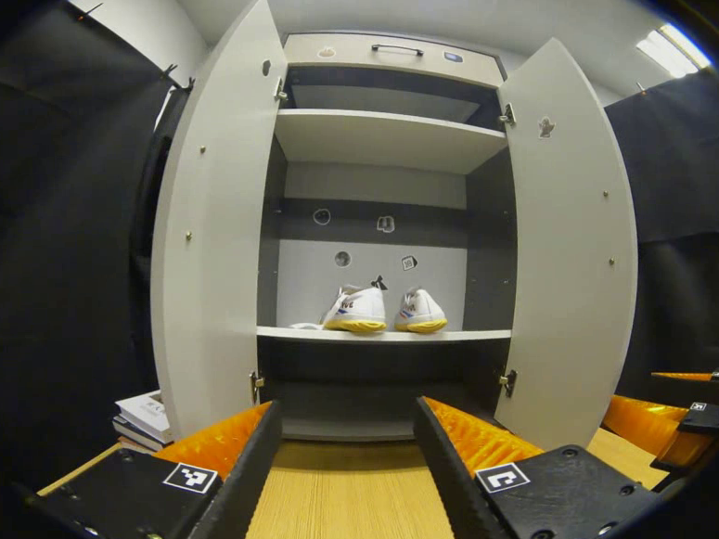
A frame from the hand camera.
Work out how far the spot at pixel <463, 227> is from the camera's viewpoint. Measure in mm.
741 millimetres, roughly.
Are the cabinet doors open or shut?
Both cabinet doors are wide open.
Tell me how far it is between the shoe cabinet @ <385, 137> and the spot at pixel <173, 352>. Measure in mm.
Straight line: 585 millimetres.
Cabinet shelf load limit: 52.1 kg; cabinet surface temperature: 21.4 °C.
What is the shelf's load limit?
52.1 kg
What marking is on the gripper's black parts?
Black-and-white square fiducial markers
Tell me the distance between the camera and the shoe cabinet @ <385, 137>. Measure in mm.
The shoe cabinet @ <385, 137> sits about 576 millimetres away.
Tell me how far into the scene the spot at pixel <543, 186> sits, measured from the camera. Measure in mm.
Maybe 405 millimetres.
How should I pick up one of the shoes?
Grip it gently around the heel and lift it clear of the shelf before pulling it out.
